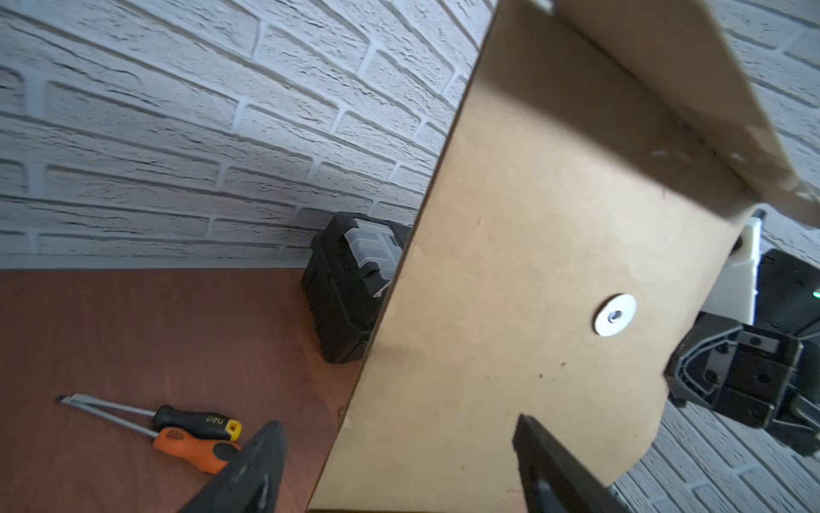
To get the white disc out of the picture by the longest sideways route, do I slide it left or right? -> Left.
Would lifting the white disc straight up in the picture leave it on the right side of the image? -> Yes.
